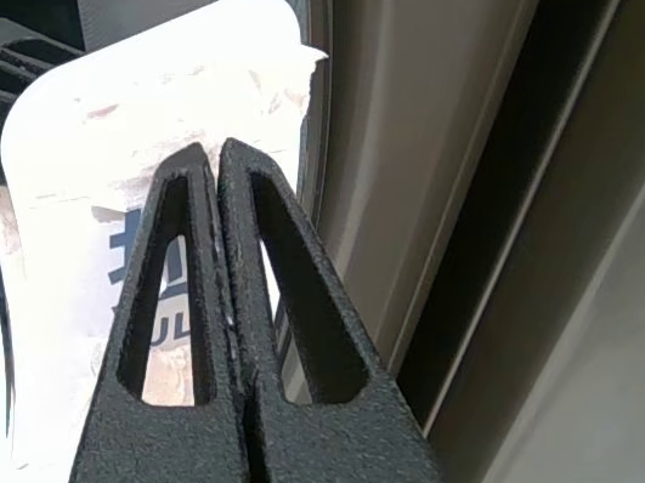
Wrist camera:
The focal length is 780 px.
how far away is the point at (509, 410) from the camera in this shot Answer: 32 cm from the camera.
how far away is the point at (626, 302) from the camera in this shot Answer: 29 cm from the camera.
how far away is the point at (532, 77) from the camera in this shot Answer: 25 cm from the camera.
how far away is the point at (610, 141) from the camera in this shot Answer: 25 cm from the camera.
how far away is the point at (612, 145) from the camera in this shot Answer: 25 cm from the camera.
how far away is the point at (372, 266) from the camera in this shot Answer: 28 cm from the camera.
